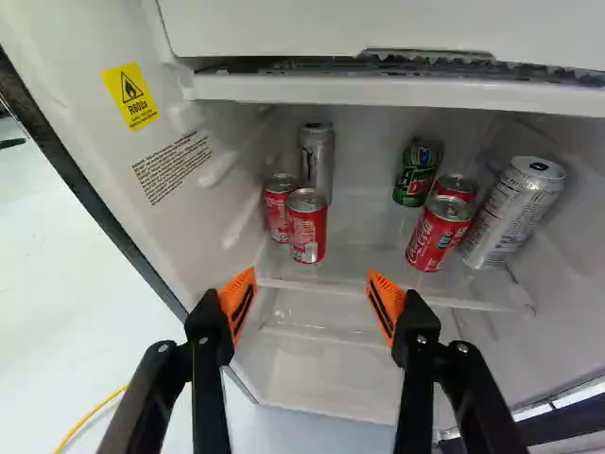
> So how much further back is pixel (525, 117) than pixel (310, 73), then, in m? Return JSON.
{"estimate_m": 0.159}
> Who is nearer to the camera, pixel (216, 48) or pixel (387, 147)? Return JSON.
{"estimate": "pixel (216, 48)"}
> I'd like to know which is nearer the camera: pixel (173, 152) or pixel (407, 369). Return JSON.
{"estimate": "pixel (407, 369)"}
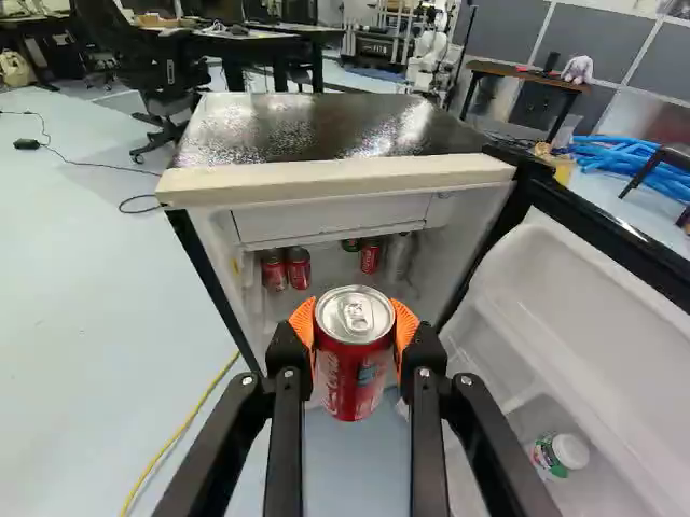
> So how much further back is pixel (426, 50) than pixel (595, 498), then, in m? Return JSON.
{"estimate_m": 2.051}
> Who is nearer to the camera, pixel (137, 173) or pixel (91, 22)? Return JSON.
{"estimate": "pixel (91, 22)"}
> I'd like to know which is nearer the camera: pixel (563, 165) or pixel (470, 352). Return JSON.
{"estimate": "pixel (470, 352)"}
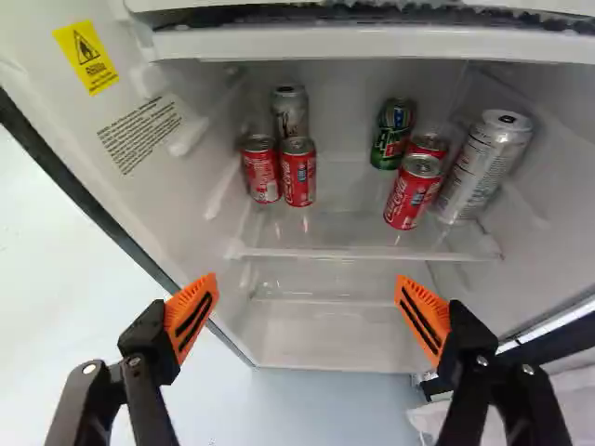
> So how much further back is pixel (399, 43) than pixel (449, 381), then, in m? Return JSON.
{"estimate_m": 0.037}
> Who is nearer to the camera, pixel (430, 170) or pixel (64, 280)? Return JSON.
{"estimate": "pixel (430, 170)"}
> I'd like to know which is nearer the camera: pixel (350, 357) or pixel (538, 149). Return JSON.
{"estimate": "pixel (538, 149)"}
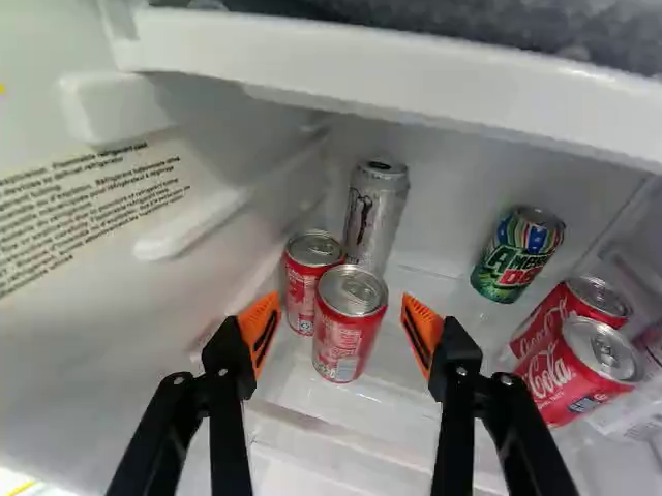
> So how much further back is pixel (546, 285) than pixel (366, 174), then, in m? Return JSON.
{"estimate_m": 0.118}
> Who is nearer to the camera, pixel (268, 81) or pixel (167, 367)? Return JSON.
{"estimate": "pixel (268, 81)"}
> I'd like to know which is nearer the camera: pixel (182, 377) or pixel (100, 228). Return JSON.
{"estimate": "pixel (100, 228)"}
